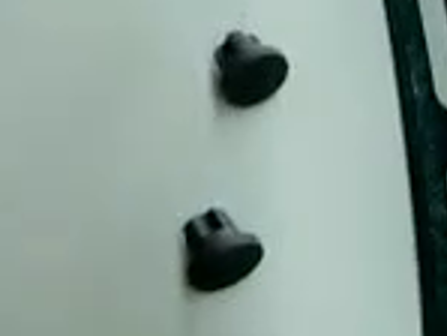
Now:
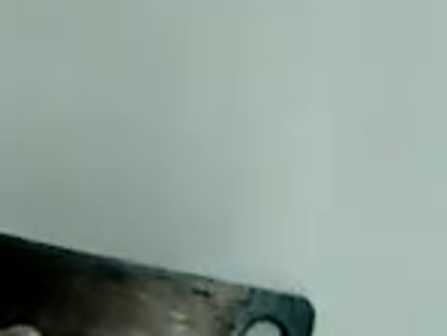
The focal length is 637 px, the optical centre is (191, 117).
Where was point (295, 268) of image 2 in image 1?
out of view
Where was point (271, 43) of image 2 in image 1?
out of view
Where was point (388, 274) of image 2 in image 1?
out of view
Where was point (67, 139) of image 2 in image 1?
out of view
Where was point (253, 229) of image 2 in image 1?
out of view
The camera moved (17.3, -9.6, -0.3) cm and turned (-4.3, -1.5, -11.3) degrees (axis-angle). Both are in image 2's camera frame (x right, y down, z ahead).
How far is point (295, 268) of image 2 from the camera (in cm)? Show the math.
Match in image 1: out of view, so can't triangulate
Estimated depth: about 19.8 cm
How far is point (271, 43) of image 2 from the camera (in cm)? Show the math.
Match in image 1: out of view, so can't triangulate
Estimated depth: about 21.9 cm
